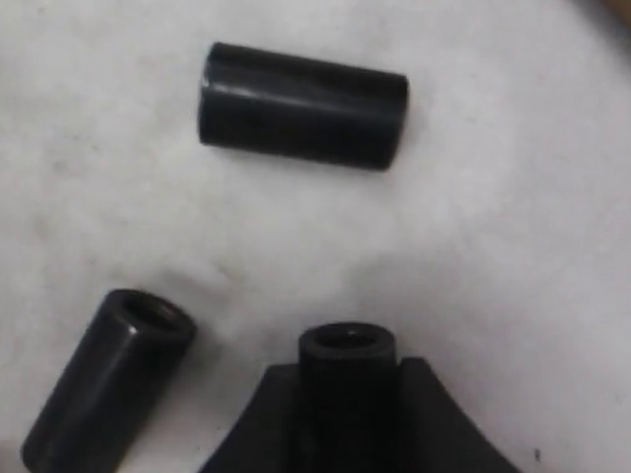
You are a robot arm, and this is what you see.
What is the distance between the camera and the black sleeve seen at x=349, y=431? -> 101 mm
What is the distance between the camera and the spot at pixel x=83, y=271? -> 110 mm
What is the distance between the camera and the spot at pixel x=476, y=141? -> 110 mm
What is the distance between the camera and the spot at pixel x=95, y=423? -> 109 mm
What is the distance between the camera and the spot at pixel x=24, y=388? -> 115 mm
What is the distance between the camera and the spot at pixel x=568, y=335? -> 120 mm
